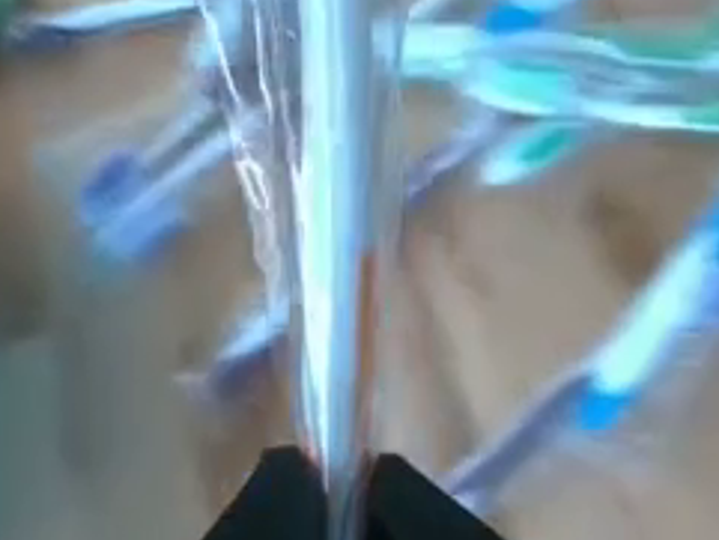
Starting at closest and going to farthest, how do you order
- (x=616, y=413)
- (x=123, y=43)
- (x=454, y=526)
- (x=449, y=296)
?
(x=454, y=526) → (x=616, y=413) → (x=449, y=296) → (x=123, y=43)

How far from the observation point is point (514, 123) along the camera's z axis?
342mm

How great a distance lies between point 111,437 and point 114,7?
0.18 m

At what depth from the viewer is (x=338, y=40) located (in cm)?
11.6

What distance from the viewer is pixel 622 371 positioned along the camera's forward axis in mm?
290

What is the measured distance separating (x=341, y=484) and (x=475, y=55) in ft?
0.91

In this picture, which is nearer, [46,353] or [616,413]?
[616,413]

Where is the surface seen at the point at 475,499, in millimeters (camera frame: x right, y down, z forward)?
(33, 67, 284)

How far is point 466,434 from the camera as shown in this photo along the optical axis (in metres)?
0.30

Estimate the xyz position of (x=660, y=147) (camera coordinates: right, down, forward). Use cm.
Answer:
(9.7, -3.9, 33.3)

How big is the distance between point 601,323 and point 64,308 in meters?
0.18

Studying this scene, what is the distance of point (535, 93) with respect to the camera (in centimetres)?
34.4

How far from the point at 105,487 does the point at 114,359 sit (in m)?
0.04

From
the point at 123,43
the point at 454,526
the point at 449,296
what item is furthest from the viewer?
the point at 123,43

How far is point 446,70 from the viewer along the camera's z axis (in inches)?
13.87

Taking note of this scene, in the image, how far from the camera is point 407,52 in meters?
0.36

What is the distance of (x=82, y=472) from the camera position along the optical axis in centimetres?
30.4

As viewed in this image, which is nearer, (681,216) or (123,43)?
(681,216)

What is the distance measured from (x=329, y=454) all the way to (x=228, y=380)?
0.716 ft

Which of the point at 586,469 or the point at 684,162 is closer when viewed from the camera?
the point at 586,469

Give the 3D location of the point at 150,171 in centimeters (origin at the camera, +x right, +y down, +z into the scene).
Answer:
(-7.6, -3.5, 34.6)

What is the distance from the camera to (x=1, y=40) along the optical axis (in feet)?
1.28

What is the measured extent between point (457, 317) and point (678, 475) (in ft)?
0.26
